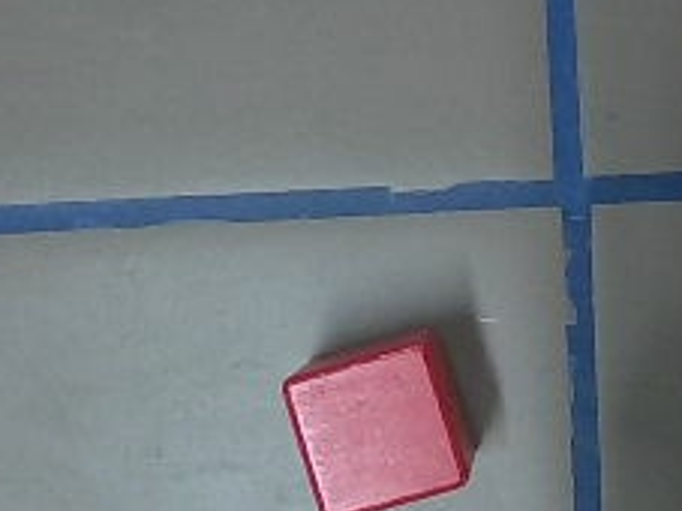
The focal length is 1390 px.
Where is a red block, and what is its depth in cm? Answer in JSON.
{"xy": [377, 413], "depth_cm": 44.0}
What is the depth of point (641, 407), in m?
0.49
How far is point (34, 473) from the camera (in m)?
0.49
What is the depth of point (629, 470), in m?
0.49
